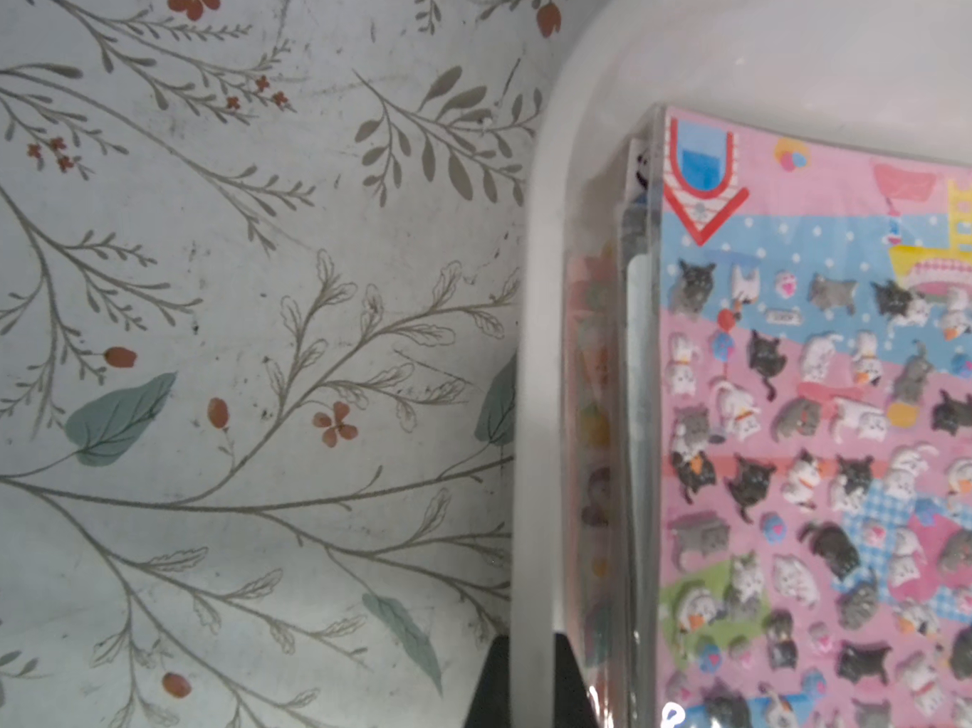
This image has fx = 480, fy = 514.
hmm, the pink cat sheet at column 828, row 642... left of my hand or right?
Right
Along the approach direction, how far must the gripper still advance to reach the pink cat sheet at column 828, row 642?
Around 1.0 cm
